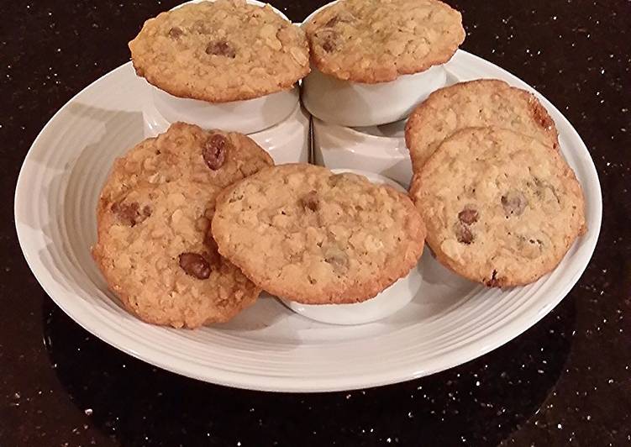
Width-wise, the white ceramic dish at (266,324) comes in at 229 mm.
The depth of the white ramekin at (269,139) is 549 mm.
